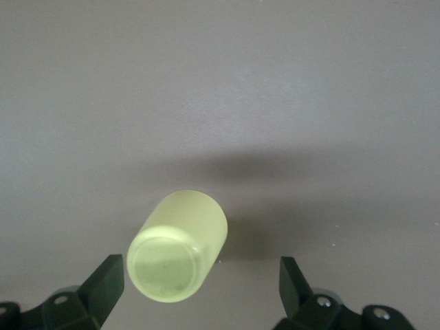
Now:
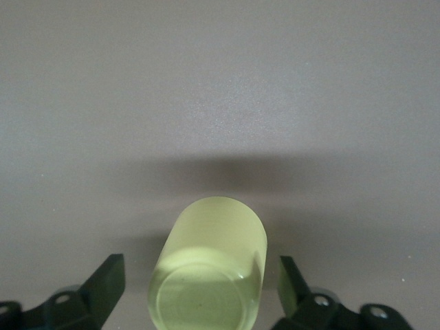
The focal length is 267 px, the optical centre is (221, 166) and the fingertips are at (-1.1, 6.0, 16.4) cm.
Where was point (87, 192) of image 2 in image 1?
[82, 192]
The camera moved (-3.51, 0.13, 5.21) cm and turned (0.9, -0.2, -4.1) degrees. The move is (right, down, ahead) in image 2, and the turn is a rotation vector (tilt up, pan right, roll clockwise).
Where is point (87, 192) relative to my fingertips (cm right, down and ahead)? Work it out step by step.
Match in image 1: (82, 192)
Lens distortion: small
Corrected for the turn = (82, 192) rotated by (-0.9, 0.2, 4.1) degrees = (81, 186)
Disparity in x = 81 - 87 = -6 px, too small to triangulate
Depth by eye ~ 21.6 cm
Right of the camera = (x - centre x) * depth / focal length = (87 - 221) * 21.6 / 267 = -10.8 cm
Down from the camera = (y - centre y) * depth / focal length = (192 - 166) * 21.6 / 267 = 2.1 cm
From the fingertips = (right, down, depth) - fingertips = (-10.8, 2.1, 21.6) - (-1.1, 6.0, 16.4) = (-9.7, -3.9, 5.2) cm
Is that point where the fingertips would close? no
